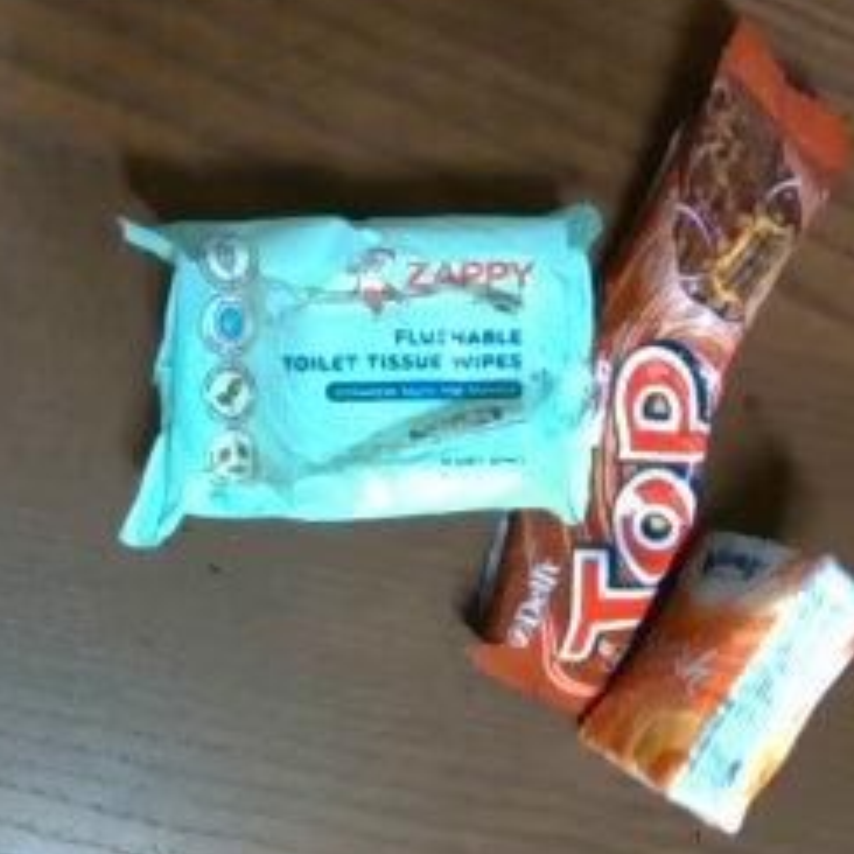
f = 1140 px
- At what distance from the camera does the small orange packet at 698,715 appear? I need it in inches.
- The depth is 11.3 inches.
- At what distance from the camera does the teal wipes pack at 379,344 appear? I need it in inches.
- The depth is 10.8 inches.
- Any idea how far the teal wipes pack at 379,344 is from the small orange packet at 698,715? I need it in inches.
- Roughly 4.8 inches in a straight line.
